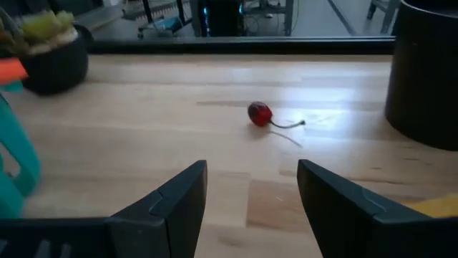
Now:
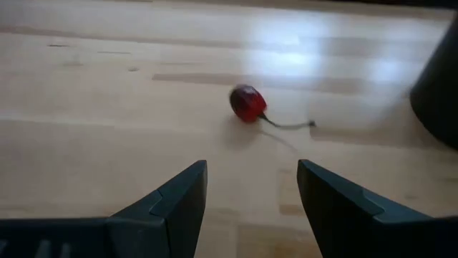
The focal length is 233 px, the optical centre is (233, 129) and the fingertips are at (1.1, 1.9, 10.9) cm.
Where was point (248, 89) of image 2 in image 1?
[259, 103]
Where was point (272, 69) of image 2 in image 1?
[281, 97]
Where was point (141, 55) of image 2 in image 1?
[191, 92]
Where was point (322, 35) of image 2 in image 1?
[316, 75]
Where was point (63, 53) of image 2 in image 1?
[143, 93]
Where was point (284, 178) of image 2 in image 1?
[284, 157]
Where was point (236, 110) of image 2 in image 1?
[252, 118]
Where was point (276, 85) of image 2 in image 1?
[282, 106]
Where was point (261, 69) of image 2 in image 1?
[273, 97]
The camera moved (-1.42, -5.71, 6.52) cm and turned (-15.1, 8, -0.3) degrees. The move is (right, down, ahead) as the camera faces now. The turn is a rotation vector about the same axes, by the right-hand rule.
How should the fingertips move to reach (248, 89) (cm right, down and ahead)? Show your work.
Same point in image 1: (259, 103)
Lens distortion: small
Without the rotation = (259, 103) rotated by (15.1, -8, 0.3) degrees = (227, 38)
Disparity in y = 38 - 89 = -51 px
Pixels from centre = 38 - 129 = -91 px
Depth = (focal length * move down - pixels from centre * move ahead) / disparity = (233 * (-5.71) - (-91) * 6.52) / (-51) = (-1330.43 - (-593.32)) / (-51) = -737.11 / (-51) = 14.5 cm
Right of the camera = (x - centre x) * depth / focal length = (248 - 233) * 14.5 / 233 = 0.9 cm
Down from the camera = (y - centre y) * depth / focal length = (89 - 129) * 14.5 / 233 = -2.5 cm
Offset = (right, down, depth) - fingertips = (0.9, -2.5, 14.5) - (1.1, 1.9, 10.9) = (-0.2, -4.4, 3.6) cm
Would the fingertips close on that exact spot? no
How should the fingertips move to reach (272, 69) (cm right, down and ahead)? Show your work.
Same point in image 1: (281, 97)
Lens distortion: small
Without the rotation = (281, 97) rotated by (15.1, -8, 0.3) degrees = (250, 32)
Disparity in y = 32 - 69 = -37 px
Pixels from centre = 32 - 129 = -97 px
Depth = (focal length * move down - pixels from centre * move ahead) / disparity = (233 * (-5.71) - (-97) * 6.52) / (-37) = (-1330.43 - (-632.44)) / (-37) = -697.99 / (-37) = 18.9 cm
Right of the camera = (x - centre x) * depth / focal length = (272 - 233) * 18.9 / 233 = 3.2 cm
Down from the camera = (y - centre y) * depth / focal length = (69 - 129) * 18.9 / 233 = -4.9 cm
Offset = (right, down, depth) - fingertips = (3.2, -4.9, 18.9) - (1.1, 1.9, 10.9) = (2.1, -6.8, 8.0) cm
Would the fingertips close on that exact spot? no
